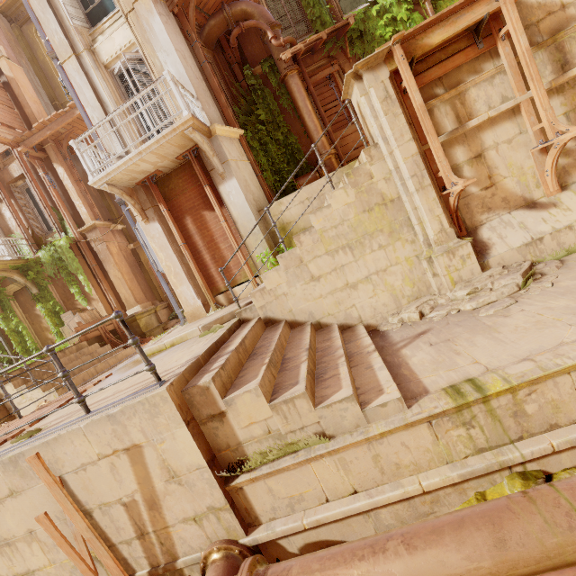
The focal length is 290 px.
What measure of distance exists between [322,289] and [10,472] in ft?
17.4

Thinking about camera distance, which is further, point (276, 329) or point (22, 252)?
point (22, 252)

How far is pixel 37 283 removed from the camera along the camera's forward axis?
13.6 m

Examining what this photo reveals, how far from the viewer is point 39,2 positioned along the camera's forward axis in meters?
8.15

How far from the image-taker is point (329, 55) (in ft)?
32.2

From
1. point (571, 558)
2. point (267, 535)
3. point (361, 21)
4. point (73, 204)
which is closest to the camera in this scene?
point (571, 558)

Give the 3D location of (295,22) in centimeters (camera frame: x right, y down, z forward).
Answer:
(27, -933, 1013)

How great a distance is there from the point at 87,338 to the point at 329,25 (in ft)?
45.7

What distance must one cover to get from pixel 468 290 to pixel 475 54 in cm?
419

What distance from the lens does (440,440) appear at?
10.1ft

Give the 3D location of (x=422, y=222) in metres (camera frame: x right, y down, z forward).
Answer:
(2.55, -1.24, 5.45)

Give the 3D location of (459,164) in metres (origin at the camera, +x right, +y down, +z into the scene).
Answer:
(3.23, -2.33, 5.43)

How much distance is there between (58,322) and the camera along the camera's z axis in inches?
545

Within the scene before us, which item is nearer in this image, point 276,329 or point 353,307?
point 276,329

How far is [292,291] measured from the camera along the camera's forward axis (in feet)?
19.8

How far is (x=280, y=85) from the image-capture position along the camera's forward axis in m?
9.48

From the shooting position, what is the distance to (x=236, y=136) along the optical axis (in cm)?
847

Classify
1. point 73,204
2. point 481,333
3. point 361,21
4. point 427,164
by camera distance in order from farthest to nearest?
1. point 73,204
2. point 361,21
3. point 427,164
4. point 481,333

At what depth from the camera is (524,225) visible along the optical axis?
529 cm

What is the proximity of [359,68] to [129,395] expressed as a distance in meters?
6.18

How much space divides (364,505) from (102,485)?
3.10 metres

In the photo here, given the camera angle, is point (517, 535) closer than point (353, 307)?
Yes

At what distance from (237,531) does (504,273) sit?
5624 mm
